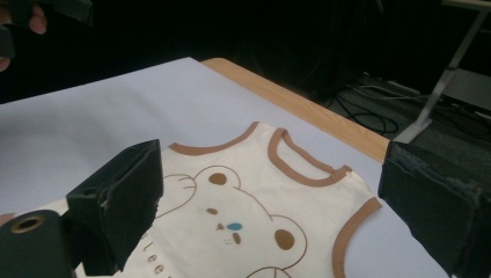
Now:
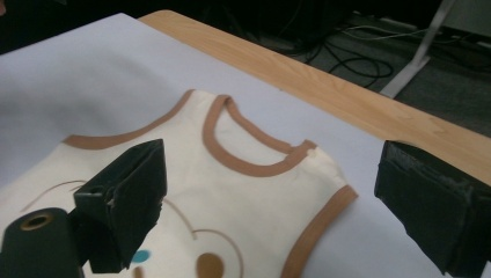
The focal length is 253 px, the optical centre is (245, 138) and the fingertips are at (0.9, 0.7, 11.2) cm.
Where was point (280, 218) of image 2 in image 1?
[329, 213]
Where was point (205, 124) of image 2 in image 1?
[269, 147]
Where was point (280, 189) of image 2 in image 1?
[328, 195]
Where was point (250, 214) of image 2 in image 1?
[308, 209]
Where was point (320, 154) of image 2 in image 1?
[354, 176]
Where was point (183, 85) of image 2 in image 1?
[247, 117]
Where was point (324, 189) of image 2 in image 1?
[358, 198]
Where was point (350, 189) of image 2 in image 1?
[376, 200]
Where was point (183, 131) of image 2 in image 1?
[254, 150]
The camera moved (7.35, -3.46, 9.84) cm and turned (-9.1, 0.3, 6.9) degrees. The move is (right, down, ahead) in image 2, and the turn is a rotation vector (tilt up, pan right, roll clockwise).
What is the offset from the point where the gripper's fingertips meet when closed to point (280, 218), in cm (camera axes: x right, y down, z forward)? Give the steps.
Same point in image 1: (329, 213)
Lens distortion: small
With the camera's turn undone = (329, 213) rotated by (9.1, -0.3, -6.9) degrees = (331, 161)
Shift in y = 161 - 218 = -57 px
Pixels from centre = 161 - 138 = 23 px
Depth = (focal length · move down - pixels from centre · move ahead) / shift = (253 · (-3.46) - 23 · 9.84) / (-57) = (-875.38 - 226.32) / (-57) = -1101.7 / (-57) = 19.3 cm
Right of the camera = (x - centre x) · depth / focal length = (280 - 245) · 19.3 / 253 = 2.7 cm
Down from the camera = (y - centre y) · depth / focal length = (218 - 138) · 19.3 / 253 = 6.1 cm
Offset = (right, down, depth) - fingertips = (2.7, 6.1, 19.3) - (0.9, 0.7, 11.2) = (1.8, 5.4, 8.1) cm
Is that point where the fingertips would close? no
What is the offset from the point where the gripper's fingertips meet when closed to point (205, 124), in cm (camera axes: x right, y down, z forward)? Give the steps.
Same point in image 1: (269, 147)
Lens distortion: small
With the camera's turn undone = (269, 147) rotated by (9.1, -0.3, -6.9) degrees = (266, 104)
Shift in x = 266 - 205 = 61 px
Pixels from centre = 266 - 245 = 21 px
Depth = (focal length · move right - pixels from centre · move ahead) / shift = (253 · 7.35 - 21 · 9.84) / 61 = (1859.55 - 206.64) / 61 = 1652.91 / 61 = 27.1 cm
Right of the camera = (x - centre x) · depth / focal length = (205 - 245) · 27.1 / 253 = -4.3 cm
Down from the camera = (y - centre y) · depth / focal length = (124 - 138) · 27.1 / 253 = -1.5 cm
Offset = (right, down, depth) - fingertips = (-4.3, -1.5, 27.1) - (0.9, 0.7, 11.2) = (-5.2, -2.2, 15.9) cm
Is that point where the fingertips would close? no
